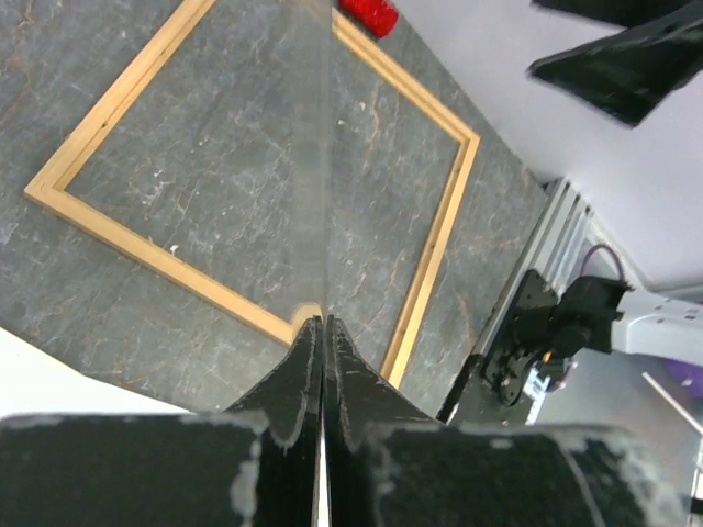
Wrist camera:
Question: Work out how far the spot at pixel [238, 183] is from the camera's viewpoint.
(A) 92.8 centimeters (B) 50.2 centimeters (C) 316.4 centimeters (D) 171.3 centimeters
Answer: B

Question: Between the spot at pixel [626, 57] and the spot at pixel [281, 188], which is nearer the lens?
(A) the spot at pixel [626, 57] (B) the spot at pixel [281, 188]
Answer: A

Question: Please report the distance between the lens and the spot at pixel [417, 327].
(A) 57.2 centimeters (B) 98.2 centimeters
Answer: A

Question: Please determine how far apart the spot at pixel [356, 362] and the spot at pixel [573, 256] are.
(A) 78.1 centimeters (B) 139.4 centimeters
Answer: A

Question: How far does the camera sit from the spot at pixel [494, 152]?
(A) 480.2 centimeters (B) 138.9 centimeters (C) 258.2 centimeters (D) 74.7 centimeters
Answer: D

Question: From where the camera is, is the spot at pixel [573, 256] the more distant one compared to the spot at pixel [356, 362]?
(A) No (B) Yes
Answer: B

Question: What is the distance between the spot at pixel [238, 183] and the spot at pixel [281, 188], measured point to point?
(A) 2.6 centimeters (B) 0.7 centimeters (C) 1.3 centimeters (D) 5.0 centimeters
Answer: D

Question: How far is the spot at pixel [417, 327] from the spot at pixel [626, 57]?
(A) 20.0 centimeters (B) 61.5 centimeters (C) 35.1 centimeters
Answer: C

